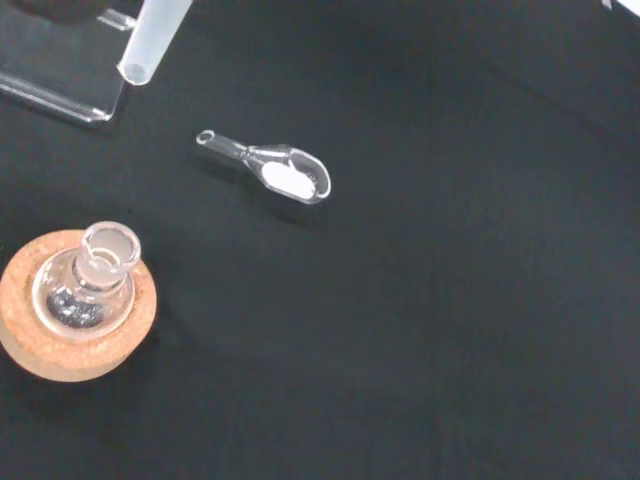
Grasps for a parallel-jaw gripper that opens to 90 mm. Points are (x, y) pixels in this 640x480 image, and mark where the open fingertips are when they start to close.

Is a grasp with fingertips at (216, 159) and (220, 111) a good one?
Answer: No

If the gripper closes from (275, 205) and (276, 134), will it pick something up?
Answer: Yes

